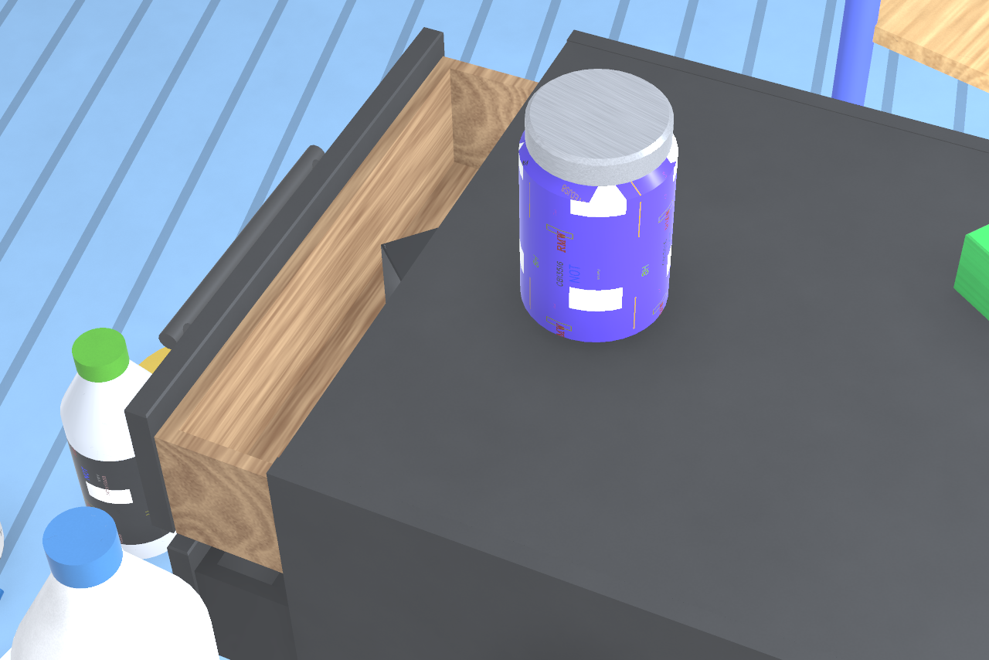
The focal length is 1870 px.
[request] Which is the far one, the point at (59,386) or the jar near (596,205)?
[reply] the point at (59,386)
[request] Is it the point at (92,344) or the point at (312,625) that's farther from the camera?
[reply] the point at (92,344)
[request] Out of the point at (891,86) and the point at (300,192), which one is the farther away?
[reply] the point at (891,86)
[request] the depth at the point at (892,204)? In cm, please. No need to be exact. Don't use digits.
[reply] ninety centimetres
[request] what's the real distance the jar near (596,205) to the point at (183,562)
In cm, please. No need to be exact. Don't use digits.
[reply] twenty-nine centimetres
